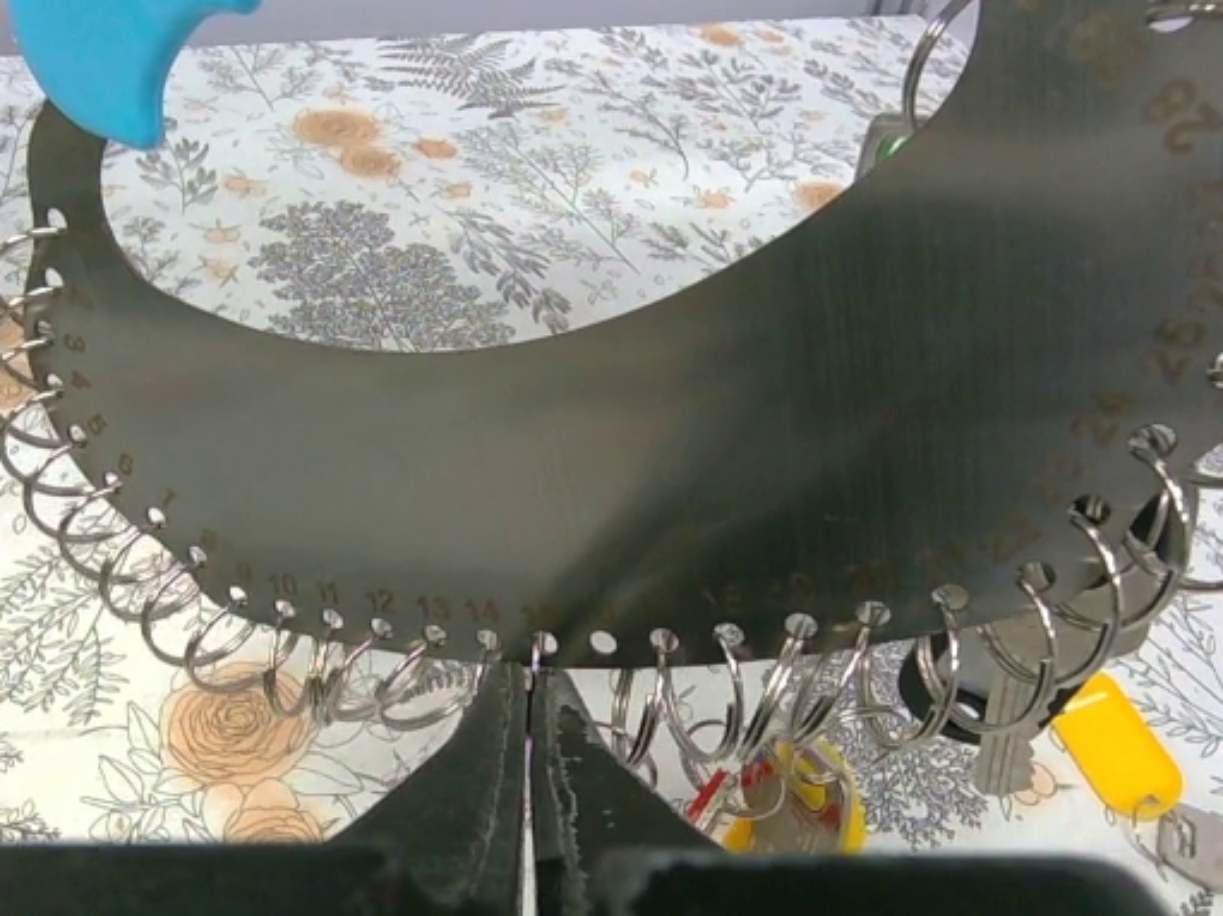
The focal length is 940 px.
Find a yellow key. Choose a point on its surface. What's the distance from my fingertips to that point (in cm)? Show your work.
Where the fingertips would meet: pixel (529, 691), depth ≈ 14.9 cm
Yellow key: pixel (1118, 754), depth ≈ 26.8 cm
Ahead = object depth - fingertip depth = 26.8 - 14.9 = 11.9 cm
Right of the fingertips ≈ 16.9 cm
Down from the fingertips ≈ 3.3 cm
Total distance = sqrt(ahead^2 + right^2 + down^2) = sqrt(11.9^2 + 16.9^2 + 3.3^2) = 20.9 cm
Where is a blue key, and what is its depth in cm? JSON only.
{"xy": [101, 46], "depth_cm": 11.6}
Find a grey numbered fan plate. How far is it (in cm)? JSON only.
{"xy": [874, 413], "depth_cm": 11.2}
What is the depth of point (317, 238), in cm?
42.0
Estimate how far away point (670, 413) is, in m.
0.120
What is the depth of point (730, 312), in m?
0.115
